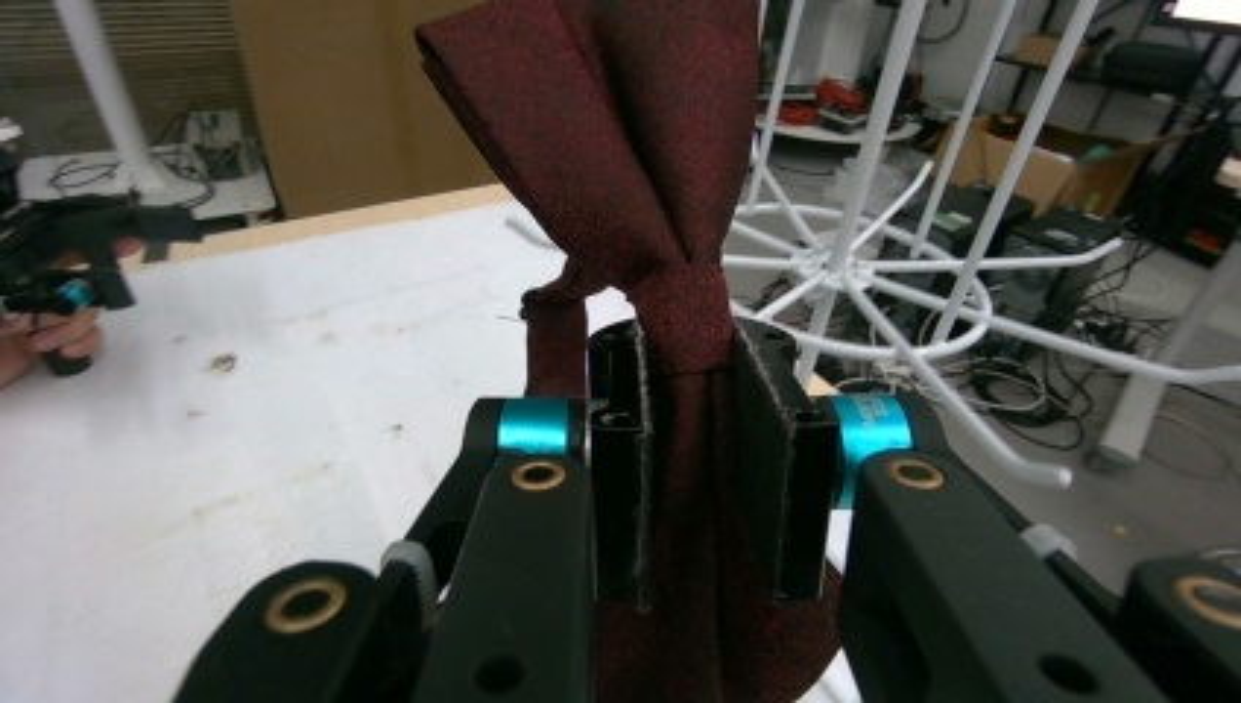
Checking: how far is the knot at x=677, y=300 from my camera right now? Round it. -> 10 centimeters
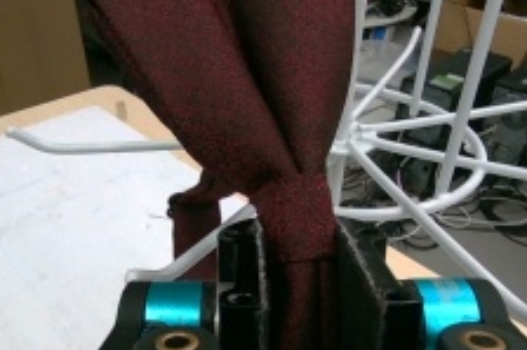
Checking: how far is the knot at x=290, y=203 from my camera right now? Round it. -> 10 centimeters
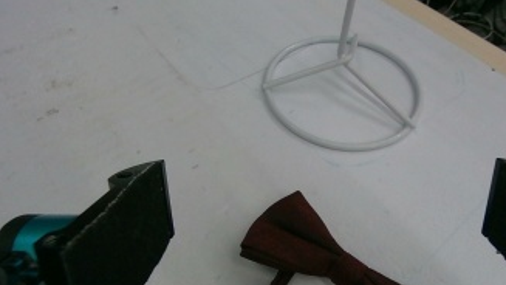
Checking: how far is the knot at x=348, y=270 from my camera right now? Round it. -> 18 centimeters
